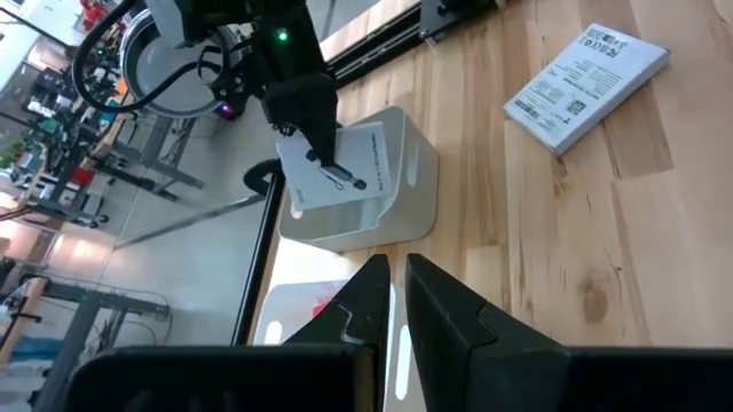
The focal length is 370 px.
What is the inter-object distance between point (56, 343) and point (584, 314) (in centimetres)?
351.4

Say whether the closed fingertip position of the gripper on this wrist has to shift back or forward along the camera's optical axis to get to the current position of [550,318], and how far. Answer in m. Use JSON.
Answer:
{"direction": "forward", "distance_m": 0.194}

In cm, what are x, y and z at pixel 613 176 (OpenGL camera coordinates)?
(20.9, 2.8, -31.5)

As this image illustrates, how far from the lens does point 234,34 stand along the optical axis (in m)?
0.338

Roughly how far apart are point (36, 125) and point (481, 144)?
4.343 meters

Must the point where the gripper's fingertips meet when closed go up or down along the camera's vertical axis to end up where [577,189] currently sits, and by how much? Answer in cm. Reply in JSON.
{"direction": "up", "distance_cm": 3.7}

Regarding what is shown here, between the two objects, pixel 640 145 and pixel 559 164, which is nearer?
pixel 640 145

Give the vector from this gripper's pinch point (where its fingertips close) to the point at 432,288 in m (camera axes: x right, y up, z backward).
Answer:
(0.004, 0.002, 0.029)

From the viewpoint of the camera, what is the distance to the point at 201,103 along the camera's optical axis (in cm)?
44.0

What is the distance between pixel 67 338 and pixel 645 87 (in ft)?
10.917

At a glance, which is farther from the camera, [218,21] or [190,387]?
[218,21]

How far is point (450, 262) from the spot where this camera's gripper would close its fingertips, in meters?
0.291

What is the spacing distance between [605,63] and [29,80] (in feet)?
14.644

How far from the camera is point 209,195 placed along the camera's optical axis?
11.031 feet

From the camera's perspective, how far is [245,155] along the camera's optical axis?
3193 millimetres

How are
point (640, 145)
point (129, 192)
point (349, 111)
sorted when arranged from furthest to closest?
point (129, 192)
point (349, 111)
point (640, 145)

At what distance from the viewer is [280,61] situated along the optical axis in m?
0.313

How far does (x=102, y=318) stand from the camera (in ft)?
9.550

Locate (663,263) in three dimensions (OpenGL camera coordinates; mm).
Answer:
(215, -40, -268)

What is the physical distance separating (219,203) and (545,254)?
10.378 feet

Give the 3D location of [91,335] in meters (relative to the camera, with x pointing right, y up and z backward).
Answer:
(-2.168, -0.990, -2.857)

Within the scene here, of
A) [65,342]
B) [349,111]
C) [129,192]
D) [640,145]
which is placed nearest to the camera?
[640,145]

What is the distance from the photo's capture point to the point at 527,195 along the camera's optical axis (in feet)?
1.184

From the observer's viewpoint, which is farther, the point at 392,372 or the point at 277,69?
the point at 392,372

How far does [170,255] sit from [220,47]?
11.415 ft

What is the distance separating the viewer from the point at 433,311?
7.4 cm

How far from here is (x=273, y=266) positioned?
60.8 centimetres
